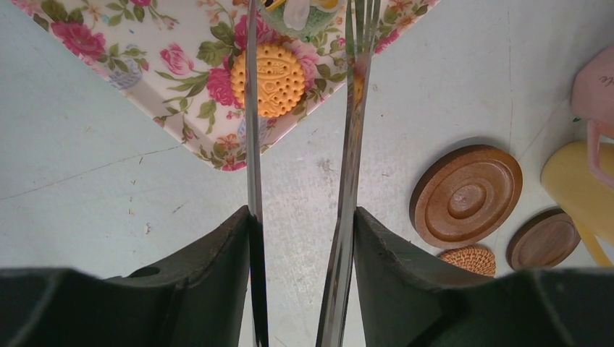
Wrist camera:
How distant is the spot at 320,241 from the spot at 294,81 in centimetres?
roughly 15.2 cm
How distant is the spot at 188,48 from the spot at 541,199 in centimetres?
roughly 35.9 cm
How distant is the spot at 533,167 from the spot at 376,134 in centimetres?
roughly 17.2 cm
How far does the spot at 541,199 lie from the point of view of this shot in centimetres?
roughly 32.2 cm
